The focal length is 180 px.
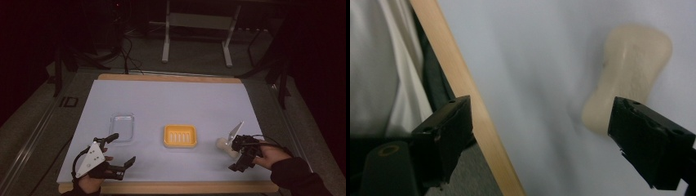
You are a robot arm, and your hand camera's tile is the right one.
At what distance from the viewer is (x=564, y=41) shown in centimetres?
16.5

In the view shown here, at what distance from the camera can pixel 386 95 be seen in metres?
0.221

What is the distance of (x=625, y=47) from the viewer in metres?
0.134

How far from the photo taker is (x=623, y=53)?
13.5cm

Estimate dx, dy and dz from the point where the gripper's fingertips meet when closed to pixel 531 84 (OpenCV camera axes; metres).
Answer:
(0.000, -0.020, 0.062)

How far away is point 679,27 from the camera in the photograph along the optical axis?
155 millimetres

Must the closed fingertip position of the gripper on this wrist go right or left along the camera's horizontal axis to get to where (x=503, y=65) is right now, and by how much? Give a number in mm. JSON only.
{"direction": "left", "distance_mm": 28}

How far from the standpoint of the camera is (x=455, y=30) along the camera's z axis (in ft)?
0.565

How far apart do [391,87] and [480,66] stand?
0.437ft

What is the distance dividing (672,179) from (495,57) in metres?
0.152

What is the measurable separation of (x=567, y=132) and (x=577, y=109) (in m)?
0.026

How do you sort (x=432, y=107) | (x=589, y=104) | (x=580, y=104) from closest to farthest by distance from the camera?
(x=589, y=104) < (x=580, y=104) < (x=432, y=107)

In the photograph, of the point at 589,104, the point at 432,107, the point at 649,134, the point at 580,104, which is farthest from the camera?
the point at 432,107

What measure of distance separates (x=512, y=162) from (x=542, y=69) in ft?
0.331

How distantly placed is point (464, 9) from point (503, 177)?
0.586 ft

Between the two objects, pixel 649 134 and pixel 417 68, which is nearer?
pixel 649 134

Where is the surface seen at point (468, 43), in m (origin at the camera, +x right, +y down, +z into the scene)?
(-0.054, -0.053, 0.173)

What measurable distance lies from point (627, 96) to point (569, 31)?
76 mm

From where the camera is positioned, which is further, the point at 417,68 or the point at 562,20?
the point at 417,68

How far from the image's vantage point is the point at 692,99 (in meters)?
0.163

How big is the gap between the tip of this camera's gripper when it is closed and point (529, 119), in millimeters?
69

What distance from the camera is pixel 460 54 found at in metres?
0.181

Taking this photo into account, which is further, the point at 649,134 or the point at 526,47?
the point at 526,47

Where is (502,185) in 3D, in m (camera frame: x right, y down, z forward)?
(-0.023, 0.099, 0.198)

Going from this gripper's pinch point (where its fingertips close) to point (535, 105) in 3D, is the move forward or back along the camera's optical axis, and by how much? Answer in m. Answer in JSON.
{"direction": "forward", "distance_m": 0.064}

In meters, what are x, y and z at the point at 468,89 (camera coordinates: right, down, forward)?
(-0.057, -0.009, 0.186)

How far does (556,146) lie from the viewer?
0.595 ft
